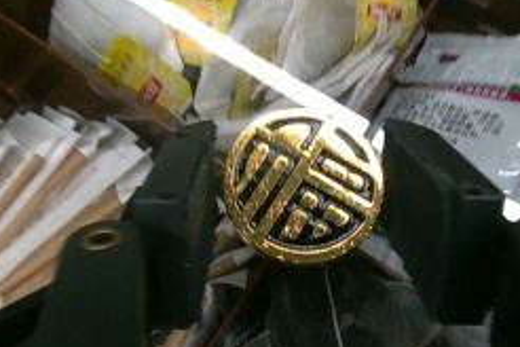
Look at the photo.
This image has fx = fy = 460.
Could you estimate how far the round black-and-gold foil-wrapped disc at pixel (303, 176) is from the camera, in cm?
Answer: Roughly 8.8 centimetres.
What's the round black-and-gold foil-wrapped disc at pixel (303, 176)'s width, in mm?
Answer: The round black-and-gold foil-wrapped disc at pixel (303, 176): about 30 millimetres.
